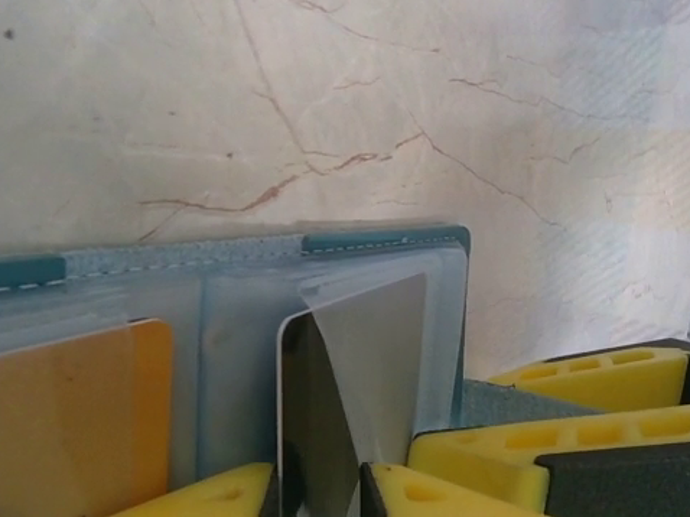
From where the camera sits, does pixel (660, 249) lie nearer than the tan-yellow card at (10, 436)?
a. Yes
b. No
b
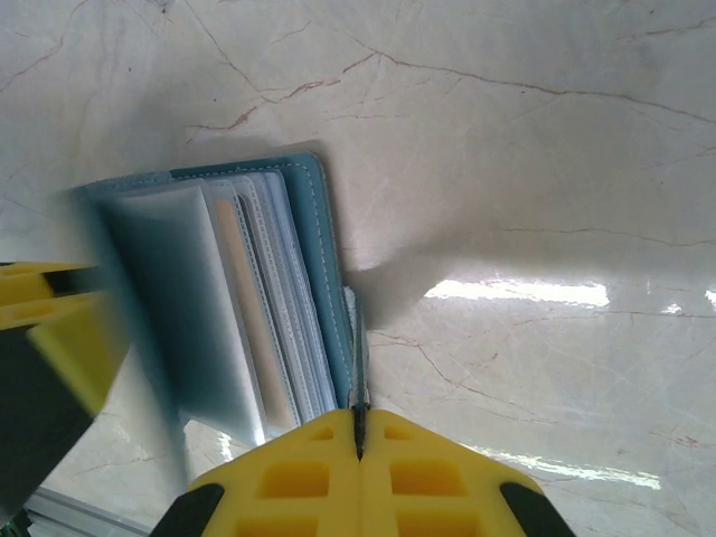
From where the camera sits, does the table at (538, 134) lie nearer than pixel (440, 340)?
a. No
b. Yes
b
